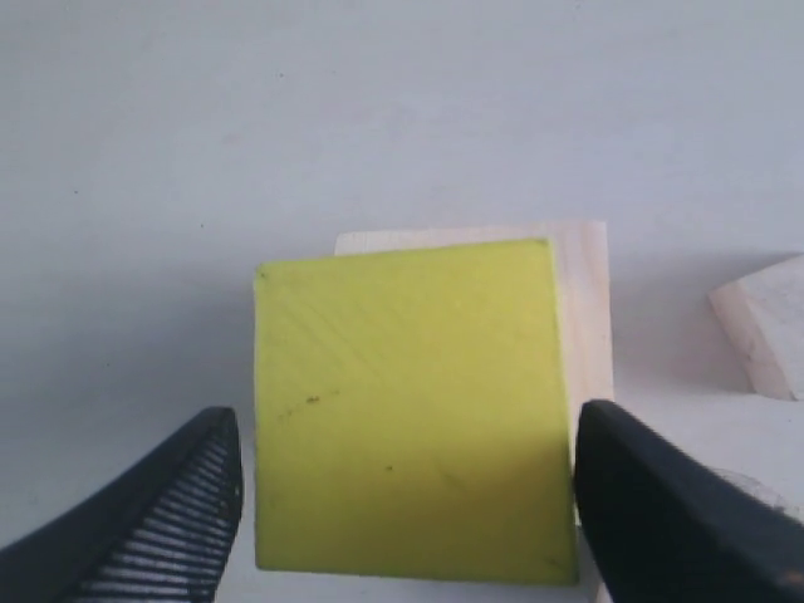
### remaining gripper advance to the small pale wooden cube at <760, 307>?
About 7.4 centimetres

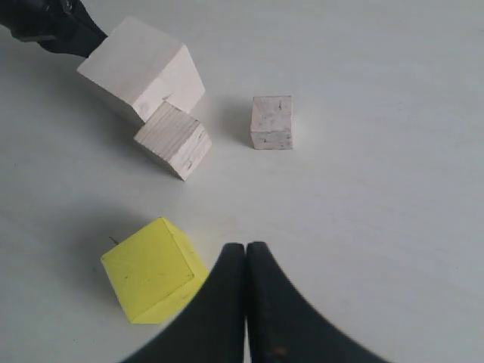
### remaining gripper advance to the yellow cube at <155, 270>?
About 15.0 centimetres

